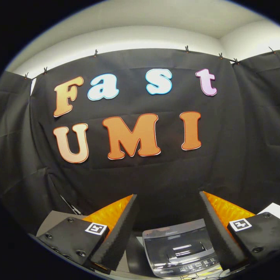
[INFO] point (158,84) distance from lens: 866 millimeters
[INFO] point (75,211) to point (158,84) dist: 1525 millimeters
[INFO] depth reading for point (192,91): 861 millimeters
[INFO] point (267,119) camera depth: 615 millimeters
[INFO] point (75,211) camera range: 979 millimeters
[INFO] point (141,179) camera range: 907 millimeters
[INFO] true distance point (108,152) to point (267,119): 1296 millimeters
